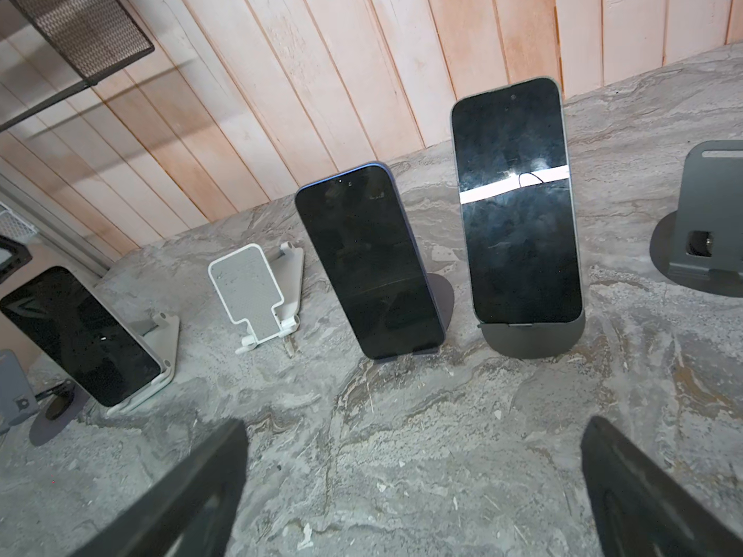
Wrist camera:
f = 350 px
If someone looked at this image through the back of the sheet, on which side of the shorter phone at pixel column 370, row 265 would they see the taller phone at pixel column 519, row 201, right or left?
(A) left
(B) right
(A) left
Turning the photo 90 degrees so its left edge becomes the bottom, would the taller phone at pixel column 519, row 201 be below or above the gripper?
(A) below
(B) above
(B) above
